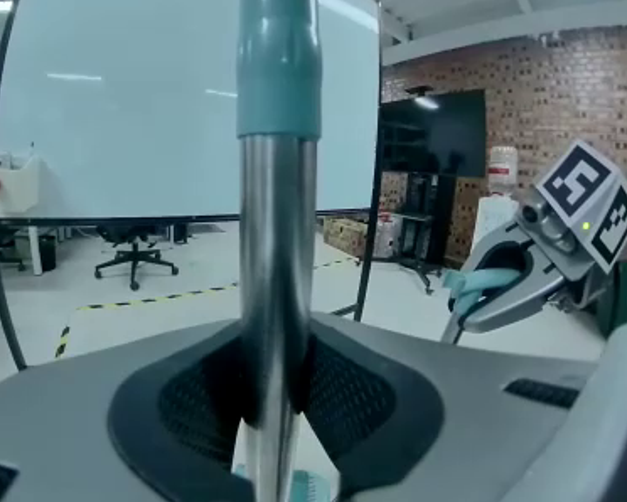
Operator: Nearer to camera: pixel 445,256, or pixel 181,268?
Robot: pixel 181,268
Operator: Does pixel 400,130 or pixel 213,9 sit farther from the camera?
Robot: pixel 400,130
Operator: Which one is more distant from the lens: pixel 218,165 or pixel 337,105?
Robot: pixel 337,105
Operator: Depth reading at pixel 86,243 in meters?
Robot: about 2.11 metres
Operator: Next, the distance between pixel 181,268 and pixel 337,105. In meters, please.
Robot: about 1.94 metres
